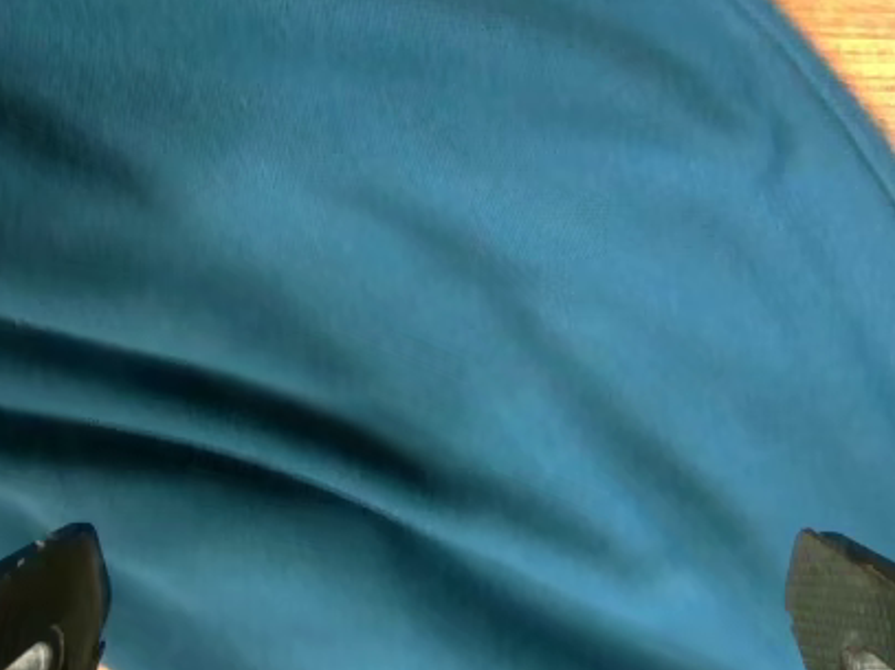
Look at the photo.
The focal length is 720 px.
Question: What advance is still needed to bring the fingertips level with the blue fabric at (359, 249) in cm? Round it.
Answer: ~10cm

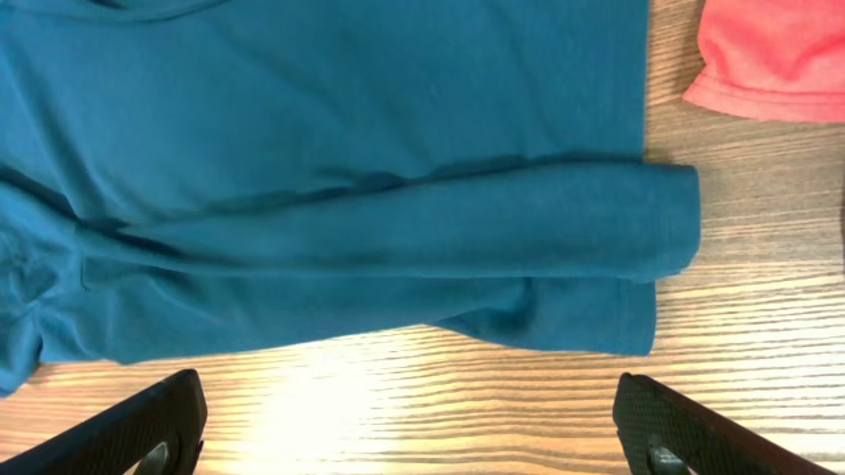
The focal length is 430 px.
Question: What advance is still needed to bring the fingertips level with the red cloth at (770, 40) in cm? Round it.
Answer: ~18cm

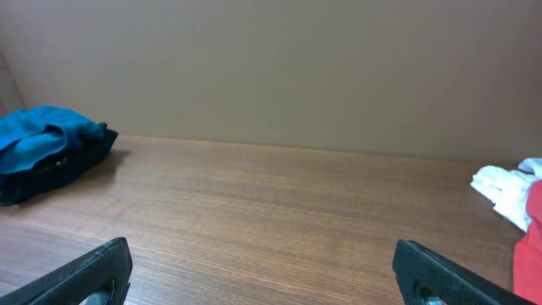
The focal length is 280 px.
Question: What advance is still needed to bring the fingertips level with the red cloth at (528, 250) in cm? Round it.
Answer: ~18cm

